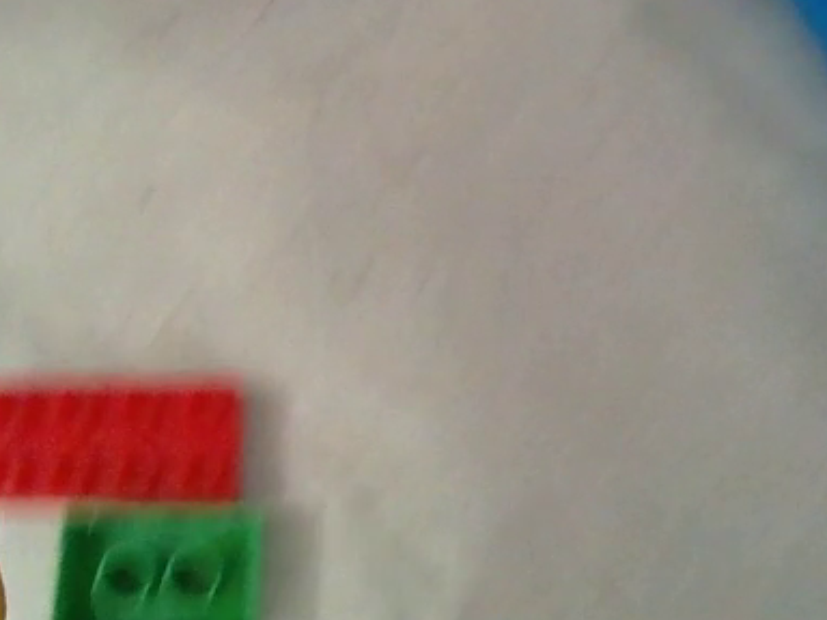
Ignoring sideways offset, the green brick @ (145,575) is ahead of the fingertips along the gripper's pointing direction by 81 mm.
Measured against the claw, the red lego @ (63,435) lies left.
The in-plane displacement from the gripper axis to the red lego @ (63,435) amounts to 88 mm to the left and 62 mm down.
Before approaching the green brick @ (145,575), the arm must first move 65 mm to the left and 88 mm down.
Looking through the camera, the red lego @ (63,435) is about 212 mm away.
